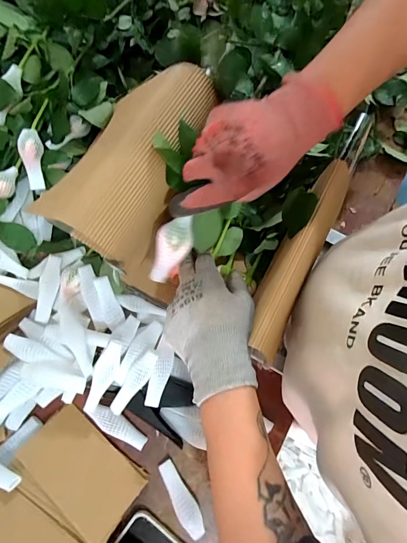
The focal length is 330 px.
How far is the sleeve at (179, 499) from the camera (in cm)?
39.3
